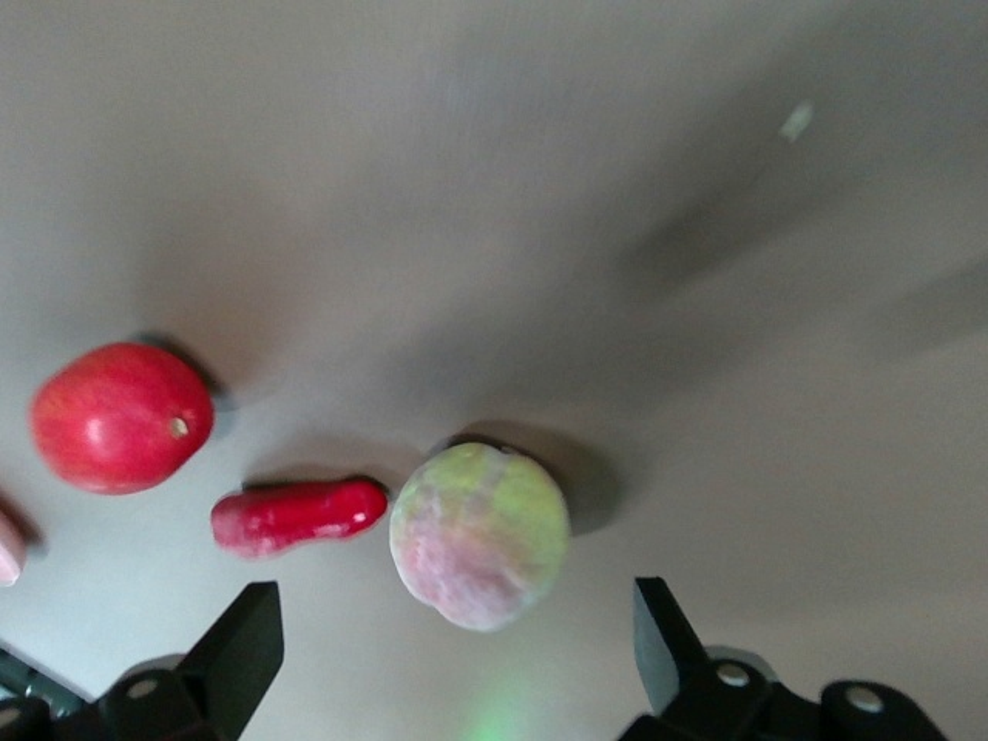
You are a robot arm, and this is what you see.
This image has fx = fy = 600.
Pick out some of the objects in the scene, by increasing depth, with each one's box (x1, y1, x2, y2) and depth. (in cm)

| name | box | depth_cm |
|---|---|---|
| green and pink mango | [391, 443, 570, 631] | 24.0 |
| red pomegranate | [29, 343, 215, 494] | 26.6 |
| red chili pepper | [211, 479, 387, 559] | 32.1 |

